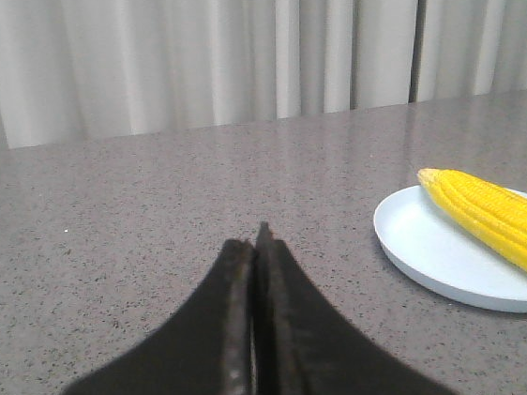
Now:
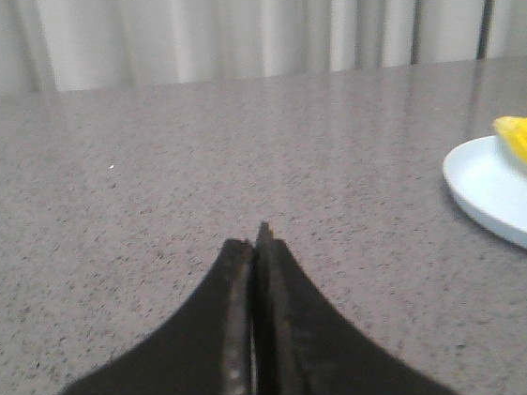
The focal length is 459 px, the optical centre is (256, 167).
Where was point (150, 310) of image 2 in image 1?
hidden
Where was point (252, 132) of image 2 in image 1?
[203, 187]
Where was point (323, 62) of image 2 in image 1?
[270, 109]
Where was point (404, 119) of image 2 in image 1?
[343, 168]
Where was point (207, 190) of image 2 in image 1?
[160, 251]
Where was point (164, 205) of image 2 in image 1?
[118, 269]
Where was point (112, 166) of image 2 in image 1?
[66, 230]
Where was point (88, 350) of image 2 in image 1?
out of view
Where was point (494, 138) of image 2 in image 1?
[418, 188]
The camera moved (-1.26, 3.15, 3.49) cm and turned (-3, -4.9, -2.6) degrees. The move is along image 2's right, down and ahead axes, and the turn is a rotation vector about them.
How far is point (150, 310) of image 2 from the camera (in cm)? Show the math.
Match in image 1: hidden, so can't triangulate
Depth by eye ≈ 27.3 cm
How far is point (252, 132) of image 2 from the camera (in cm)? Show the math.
Match in image 1: (203, 187)
Lens distortion: small
Without the rotation = (203, 187) rotated by (3, 4.9, 2.6) degrees = (242, 161)
Disparity in y = 161 − 132 = 29 px
Pixels from centre = 161 − 167 = -6 px
Depth = (focal length × move down − pixels from centre × move ahead) / disparity = (459 × 3.15 − (-6) × 3.49) / 29 = (1445.85 − (-20.94)) / 29 = 1466.79 / 29 = 50.6 cm
